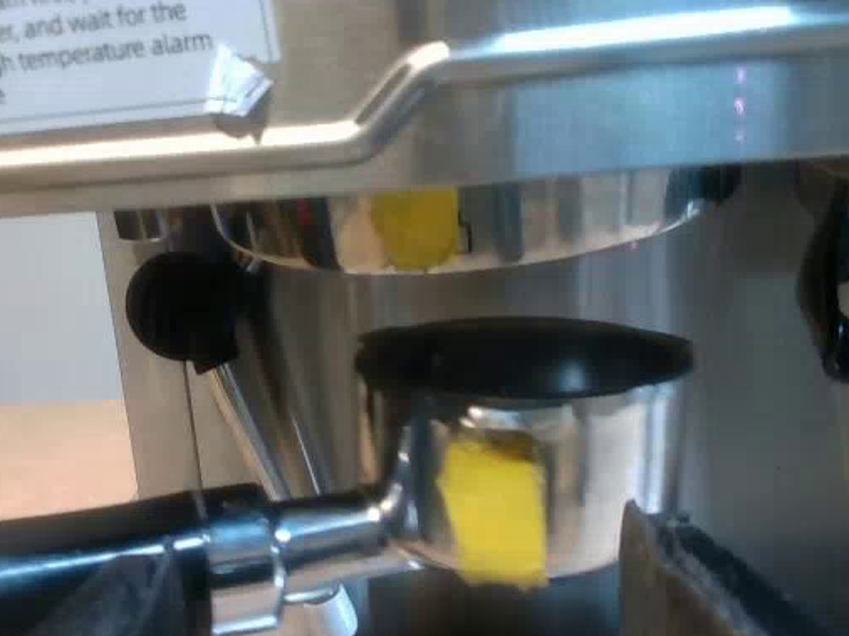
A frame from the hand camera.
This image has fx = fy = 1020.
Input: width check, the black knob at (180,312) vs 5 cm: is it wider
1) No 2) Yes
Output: 1
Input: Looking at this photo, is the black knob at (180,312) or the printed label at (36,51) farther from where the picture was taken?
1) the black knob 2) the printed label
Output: 1
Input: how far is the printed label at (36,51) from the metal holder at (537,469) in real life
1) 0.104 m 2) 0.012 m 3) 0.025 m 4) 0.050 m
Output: 1
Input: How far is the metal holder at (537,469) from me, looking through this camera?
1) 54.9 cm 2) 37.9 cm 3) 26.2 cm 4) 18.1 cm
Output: 4
